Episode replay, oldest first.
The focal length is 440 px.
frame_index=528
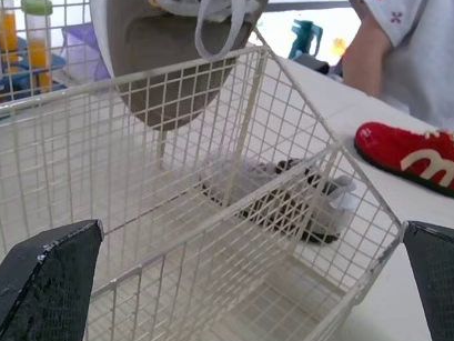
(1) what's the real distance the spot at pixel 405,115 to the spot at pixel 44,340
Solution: 0.790 meters
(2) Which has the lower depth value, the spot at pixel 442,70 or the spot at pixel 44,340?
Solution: the spot at pixel 44,340
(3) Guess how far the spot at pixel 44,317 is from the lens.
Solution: 0.067 meters
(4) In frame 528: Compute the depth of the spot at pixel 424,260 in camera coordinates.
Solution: 0.089 meters
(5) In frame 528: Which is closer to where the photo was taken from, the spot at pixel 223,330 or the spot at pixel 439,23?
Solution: the spot at pixel 223,330
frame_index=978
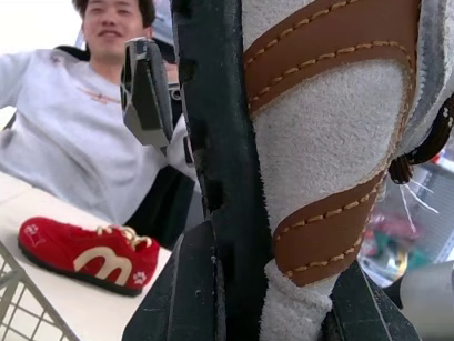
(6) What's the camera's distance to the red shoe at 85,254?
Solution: 0.495 meters
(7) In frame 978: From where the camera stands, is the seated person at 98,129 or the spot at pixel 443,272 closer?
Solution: the spot at pixel 443,272
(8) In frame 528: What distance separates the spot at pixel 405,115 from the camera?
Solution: 0.770 meters
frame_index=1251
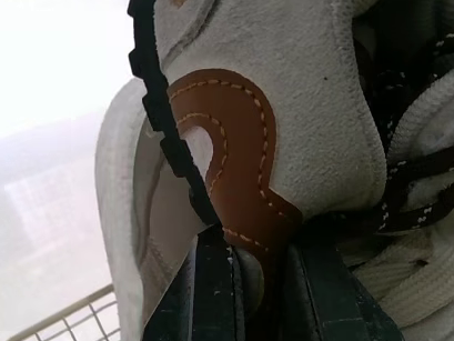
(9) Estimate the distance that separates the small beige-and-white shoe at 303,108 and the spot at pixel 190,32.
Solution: 0.030 meters
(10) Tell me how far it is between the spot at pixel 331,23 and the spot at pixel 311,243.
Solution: 0.038 meters
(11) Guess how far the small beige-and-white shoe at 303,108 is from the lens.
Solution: 0.077 meters
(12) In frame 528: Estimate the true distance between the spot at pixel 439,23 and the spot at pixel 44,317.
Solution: 0.996 meters
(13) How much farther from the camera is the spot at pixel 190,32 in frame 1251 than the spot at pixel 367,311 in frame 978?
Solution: 0.029 meters
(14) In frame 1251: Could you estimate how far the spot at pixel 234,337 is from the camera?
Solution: 0.063 meters
